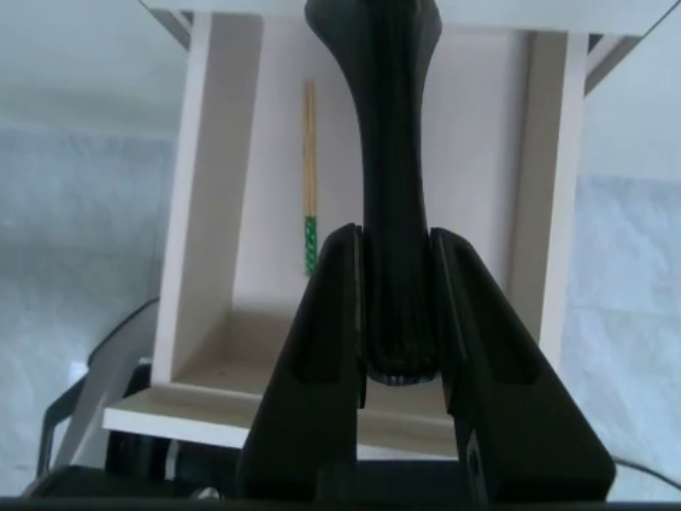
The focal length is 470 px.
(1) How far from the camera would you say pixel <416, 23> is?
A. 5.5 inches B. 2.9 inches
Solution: A
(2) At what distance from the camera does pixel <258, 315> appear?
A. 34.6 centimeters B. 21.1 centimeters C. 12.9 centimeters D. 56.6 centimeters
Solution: D
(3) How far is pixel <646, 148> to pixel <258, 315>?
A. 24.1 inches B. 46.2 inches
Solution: A
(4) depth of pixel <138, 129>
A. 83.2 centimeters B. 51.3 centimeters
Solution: A
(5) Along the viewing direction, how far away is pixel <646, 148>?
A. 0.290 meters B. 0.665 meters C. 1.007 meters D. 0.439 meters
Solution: B
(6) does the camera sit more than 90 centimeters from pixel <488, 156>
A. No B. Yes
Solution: A
